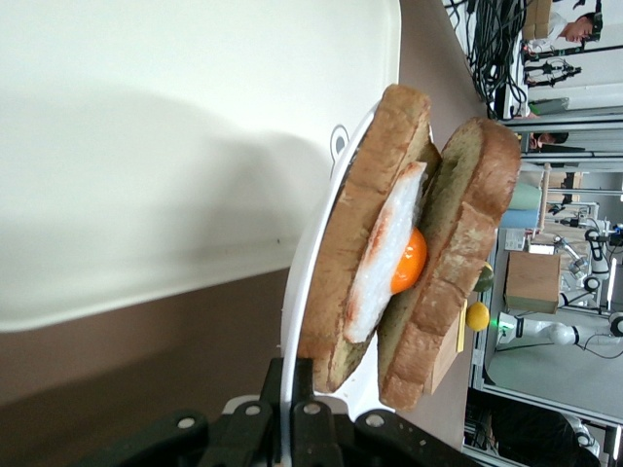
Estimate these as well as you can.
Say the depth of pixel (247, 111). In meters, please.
0.224 m

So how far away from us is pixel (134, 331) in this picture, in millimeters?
174 mm

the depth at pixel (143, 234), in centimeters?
17.2 cm

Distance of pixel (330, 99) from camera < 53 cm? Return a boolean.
true

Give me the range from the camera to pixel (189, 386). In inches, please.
8.1 in

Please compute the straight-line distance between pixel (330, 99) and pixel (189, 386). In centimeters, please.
23.3 cm

